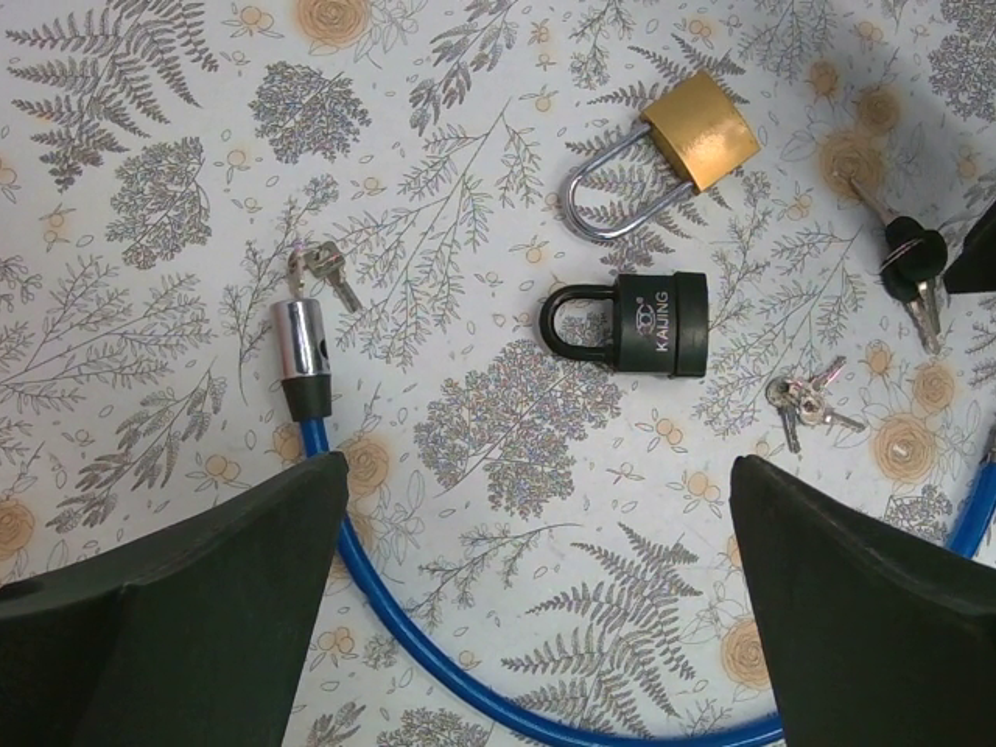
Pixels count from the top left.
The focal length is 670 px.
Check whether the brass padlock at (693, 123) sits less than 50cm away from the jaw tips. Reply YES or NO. YES
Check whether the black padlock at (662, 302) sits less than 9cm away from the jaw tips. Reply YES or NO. NO
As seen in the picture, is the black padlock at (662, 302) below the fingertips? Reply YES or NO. NO
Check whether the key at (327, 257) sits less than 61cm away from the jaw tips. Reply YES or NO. YES
